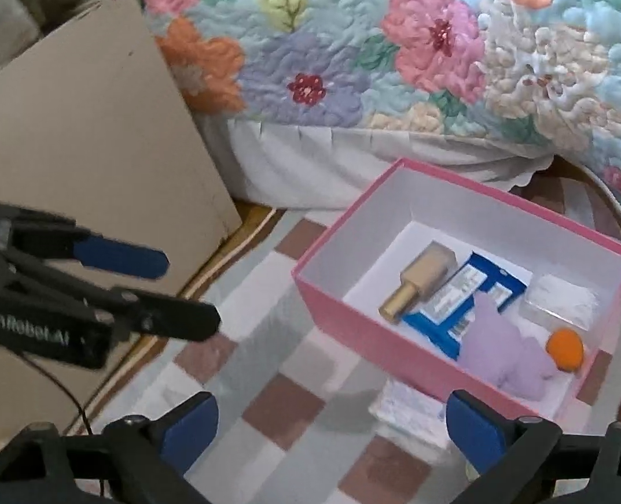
**For this image, determine the depth of the gold bottle at (416, 282). I need it in centimeters. No need to be exact. Leave out the unit.**
46

**Please tell me whether the orange ball at (565, 349) or the beige board at (91, 144) is farther from the camera.**
beige board

**Tell me whether the white sachet at (410, 412) is closer to the camera than the blue packet at (456, 300). Yes or no?**
yes

**From where this photo was taken, how far away is the floral quilt at (509, 34) in centimeters? No need to be exact. Leave out the unit.**
31

**Of pixel (523, 40) and the lilac plush at (503, 346), which lies nearer to the camera?**
pixel (523, 40)

**Pixel (470, 75) is less than 60 cm from camera, true? Yes or no?**
yes

**Checking: how far is pixel (256, 0) from my camera right now in centimeters? No need to be exact. Leave out the unit.**
44

**Pixel (320, 381) is it farther from camera than pixel (556, 75)? Yes or no?**
yes

